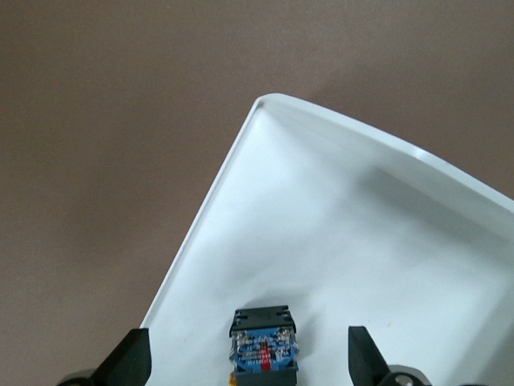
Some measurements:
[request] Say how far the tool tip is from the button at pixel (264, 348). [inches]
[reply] about 0.8 in
